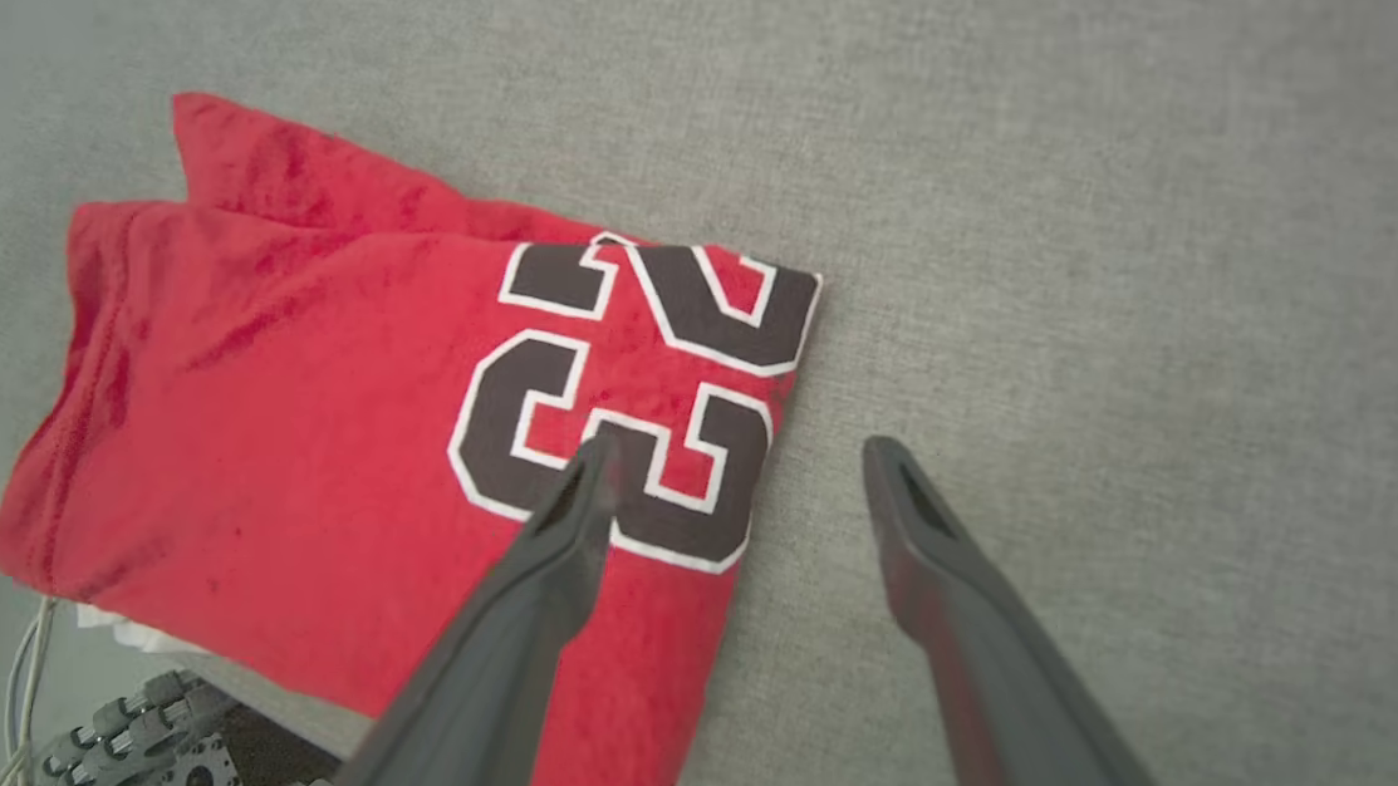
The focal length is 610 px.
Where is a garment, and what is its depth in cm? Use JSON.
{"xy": [364, 339], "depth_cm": 17.0}
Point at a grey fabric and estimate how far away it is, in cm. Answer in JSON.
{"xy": [1152, 191], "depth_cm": 16.3}
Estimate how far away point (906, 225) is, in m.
0.17
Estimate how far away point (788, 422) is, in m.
0.17
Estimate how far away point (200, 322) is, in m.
0.18
